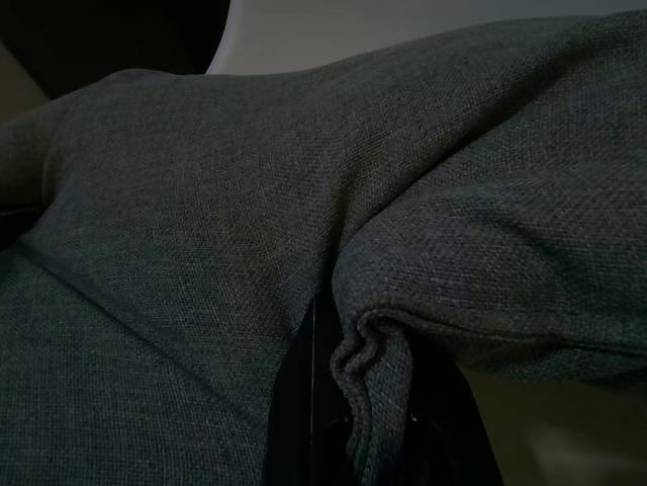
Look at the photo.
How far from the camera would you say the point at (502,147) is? ~8.9 centimetres.
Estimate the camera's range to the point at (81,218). ~12.4 centimetres.
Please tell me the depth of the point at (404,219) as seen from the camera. ~7.8 centimetres.
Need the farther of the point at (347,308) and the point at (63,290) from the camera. The point at (63,290).
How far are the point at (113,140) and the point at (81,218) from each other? ~2.7 centimetres.
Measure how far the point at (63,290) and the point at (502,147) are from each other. ~12.5 centimetres.
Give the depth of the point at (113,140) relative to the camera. ~13.1 centimetres.
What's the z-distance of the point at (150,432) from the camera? ~9.3 centimetres.
